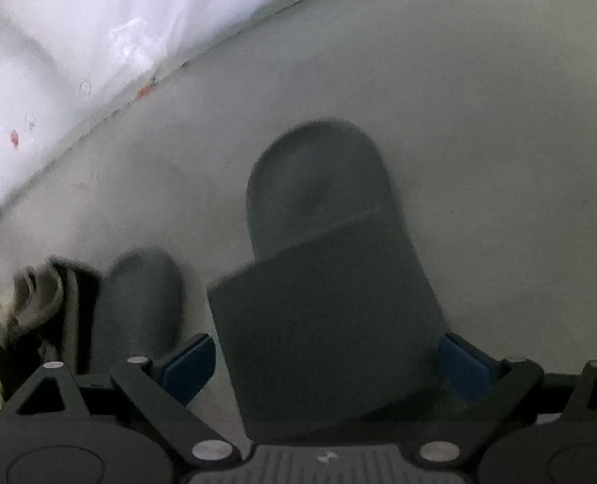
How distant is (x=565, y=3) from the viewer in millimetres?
264

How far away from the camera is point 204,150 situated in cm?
43.9

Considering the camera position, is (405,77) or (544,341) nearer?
(544,341)

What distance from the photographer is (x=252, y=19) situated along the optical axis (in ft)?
1.834

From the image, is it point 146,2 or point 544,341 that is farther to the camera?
point 146,2

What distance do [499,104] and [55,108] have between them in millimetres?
821

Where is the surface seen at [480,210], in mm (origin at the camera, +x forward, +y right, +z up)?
(225, 115, 21)

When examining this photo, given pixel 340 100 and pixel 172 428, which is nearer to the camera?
pixel 172 428

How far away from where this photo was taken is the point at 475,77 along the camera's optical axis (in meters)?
0.279

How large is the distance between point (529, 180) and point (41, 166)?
1022 millimetres

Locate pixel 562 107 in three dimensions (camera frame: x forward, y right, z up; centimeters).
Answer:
(22.3, 19.3, 10.1)

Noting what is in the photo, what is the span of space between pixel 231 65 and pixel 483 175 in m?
0.439

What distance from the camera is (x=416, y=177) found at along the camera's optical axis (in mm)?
264

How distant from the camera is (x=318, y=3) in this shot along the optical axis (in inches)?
19.84

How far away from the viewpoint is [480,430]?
0.059 m

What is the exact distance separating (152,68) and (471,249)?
64.6 cm

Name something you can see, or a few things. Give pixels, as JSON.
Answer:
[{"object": "grey slipper", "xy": [327, 265]}]

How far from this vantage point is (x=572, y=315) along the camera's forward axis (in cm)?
16.5
